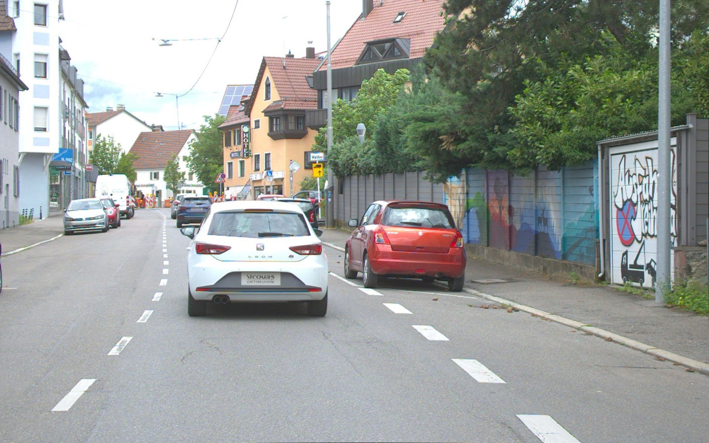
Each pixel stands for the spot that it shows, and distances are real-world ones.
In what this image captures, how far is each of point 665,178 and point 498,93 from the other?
7159 mm

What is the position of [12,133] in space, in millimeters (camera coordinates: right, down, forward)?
(-14528, -3577, 54172)

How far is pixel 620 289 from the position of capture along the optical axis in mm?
20300

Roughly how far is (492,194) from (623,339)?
14855 millimetres

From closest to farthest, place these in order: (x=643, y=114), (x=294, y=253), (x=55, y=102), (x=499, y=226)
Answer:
(x=294, y=253) → (x=643, y=114) → (x=499, y=226) → (x=55, y=102)

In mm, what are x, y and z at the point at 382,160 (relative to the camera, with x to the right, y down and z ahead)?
(1008, -1839, 41683)

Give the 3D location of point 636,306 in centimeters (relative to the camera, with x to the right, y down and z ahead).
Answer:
(401, 126, 1786)

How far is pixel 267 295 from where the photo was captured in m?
14.6

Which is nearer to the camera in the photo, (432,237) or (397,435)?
(397,435)

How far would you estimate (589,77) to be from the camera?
69.6 feet

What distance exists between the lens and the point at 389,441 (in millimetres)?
8005

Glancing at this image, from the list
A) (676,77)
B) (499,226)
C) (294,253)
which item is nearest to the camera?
(294,253)

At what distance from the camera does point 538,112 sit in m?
22.4

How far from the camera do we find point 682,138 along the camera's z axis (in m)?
18.0

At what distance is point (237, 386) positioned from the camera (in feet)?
33.5

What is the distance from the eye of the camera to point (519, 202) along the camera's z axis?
26.6 metres

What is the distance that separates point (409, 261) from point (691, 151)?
5035mm

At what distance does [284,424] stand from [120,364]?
11.0 feet

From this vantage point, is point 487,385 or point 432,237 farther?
point 432,237

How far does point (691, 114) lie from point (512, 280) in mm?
4817

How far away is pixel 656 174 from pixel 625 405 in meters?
10.1

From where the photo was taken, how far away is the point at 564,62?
23055mm

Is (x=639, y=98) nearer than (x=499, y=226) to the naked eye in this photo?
Yes
